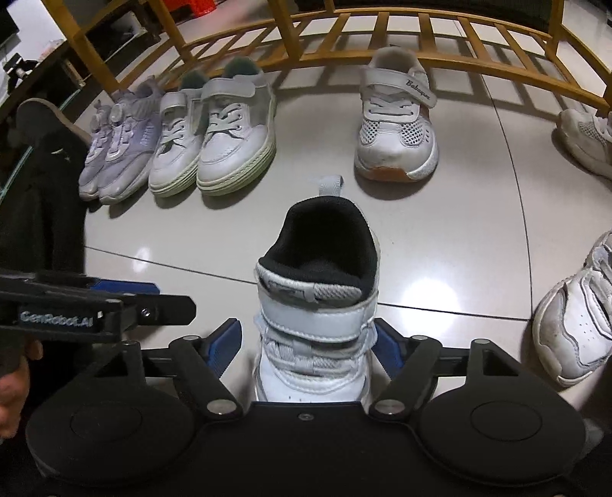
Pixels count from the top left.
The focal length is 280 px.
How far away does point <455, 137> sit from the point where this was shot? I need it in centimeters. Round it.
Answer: 24 centimeters
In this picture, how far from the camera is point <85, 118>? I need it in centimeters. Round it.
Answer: 67 centimeters
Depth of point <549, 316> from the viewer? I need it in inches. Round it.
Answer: 5 inches
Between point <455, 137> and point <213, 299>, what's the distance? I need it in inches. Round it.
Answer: 11 inches
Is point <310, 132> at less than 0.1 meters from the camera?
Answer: no
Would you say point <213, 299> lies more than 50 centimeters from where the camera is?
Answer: no
